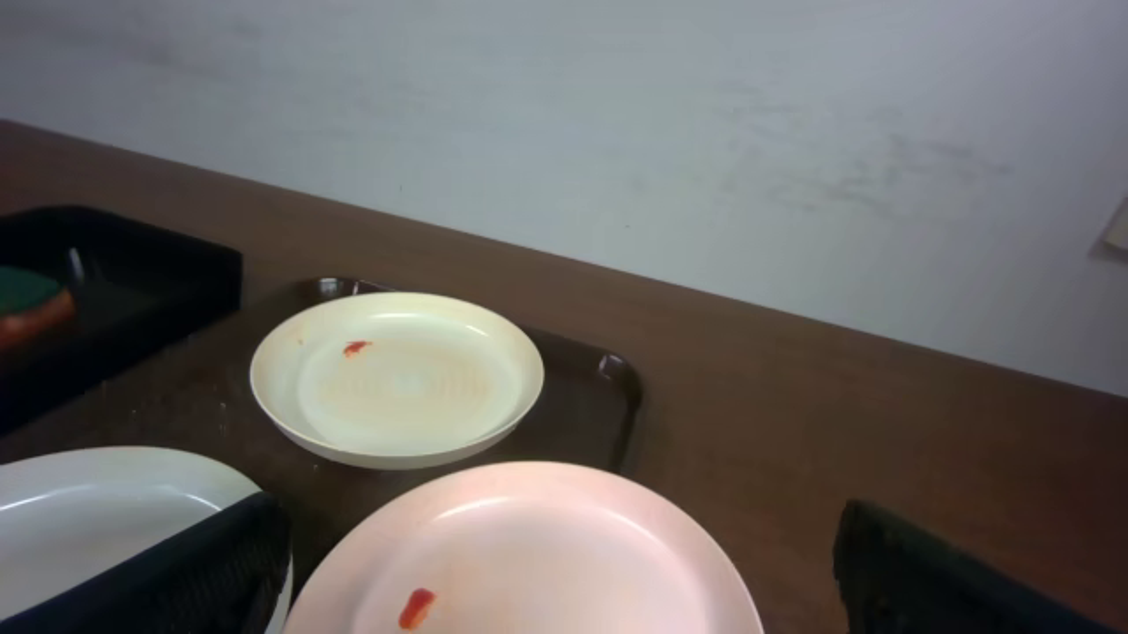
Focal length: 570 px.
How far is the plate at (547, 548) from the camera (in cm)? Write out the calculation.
True size ≈ 18.0 cm
Opposite edges: (335, 548), (719, 548)
Size in the image = 719 - 335 = 384 px
Depth = focal length × true size / size in the image = 570 × 18.0 / 384 = 26.7 cm
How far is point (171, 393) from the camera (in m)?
0.355
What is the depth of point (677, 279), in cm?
63.1
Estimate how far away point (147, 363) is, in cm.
36.0
